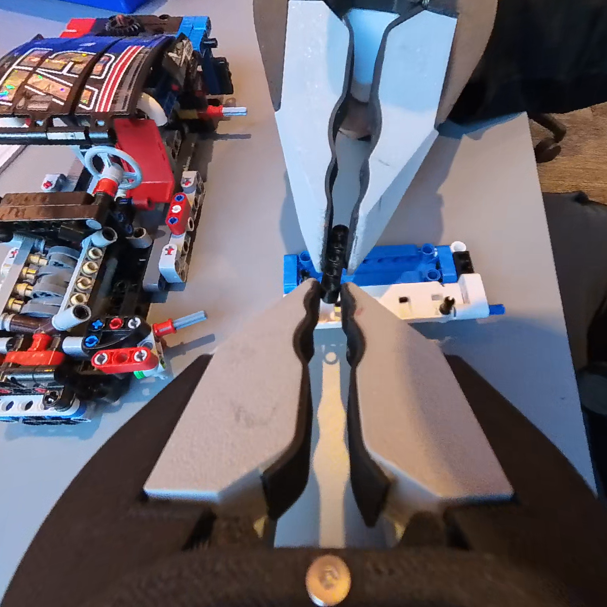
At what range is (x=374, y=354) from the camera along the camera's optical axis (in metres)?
0.094

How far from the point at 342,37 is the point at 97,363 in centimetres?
16.0

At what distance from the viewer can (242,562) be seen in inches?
2.00

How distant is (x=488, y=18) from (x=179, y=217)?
0.161 meters

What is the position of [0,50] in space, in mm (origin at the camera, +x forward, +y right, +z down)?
(343, -250, -208)

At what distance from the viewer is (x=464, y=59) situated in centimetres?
14.0

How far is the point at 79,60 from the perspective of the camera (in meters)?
0.192

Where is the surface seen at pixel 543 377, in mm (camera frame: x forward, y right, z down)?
(163, 112, 35)

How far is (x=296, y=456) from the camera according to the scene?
70mm

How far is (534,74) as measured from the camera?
9.52 inches

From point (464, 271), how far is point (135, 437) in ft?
0.538

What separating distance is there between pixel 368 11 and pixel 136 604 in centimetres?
20.0

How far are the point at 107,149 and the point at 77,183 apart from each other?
7.8 centimetres

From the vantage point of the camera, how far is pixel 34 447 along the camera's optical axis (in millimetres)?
170

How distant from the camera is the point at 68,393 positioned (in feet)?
0.507

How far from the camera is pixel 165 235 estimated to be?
20.9cm

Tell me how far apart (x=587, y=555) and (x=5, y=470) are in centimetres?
20.7

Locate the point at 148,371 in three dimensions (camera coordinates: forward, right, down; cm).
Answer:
(16.2, -6.5, 3.0)
